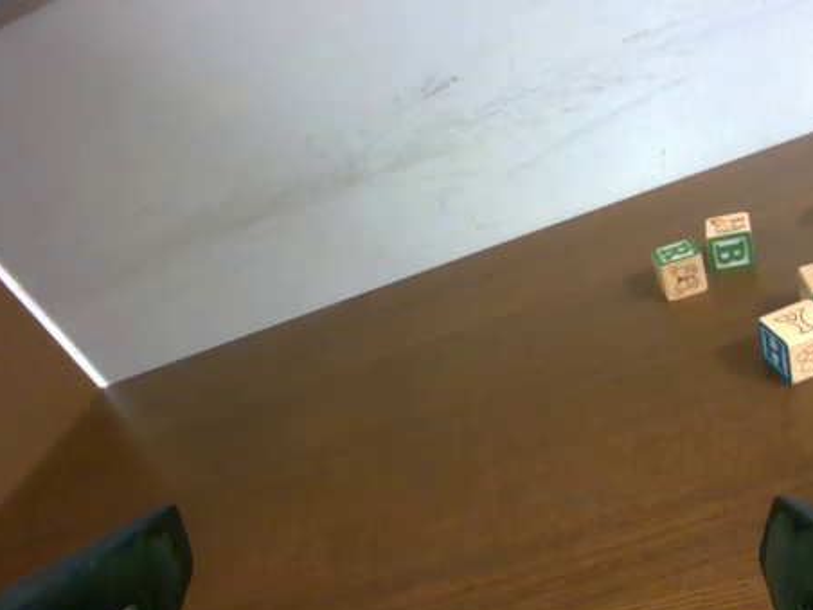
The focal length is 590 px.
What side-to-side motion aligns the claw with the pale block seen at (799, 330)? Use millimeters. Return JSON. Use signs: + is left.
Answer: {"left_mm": -170}
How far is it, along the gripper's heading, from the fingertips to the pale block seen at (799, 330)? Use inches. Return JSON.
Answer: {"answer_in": 8.1}
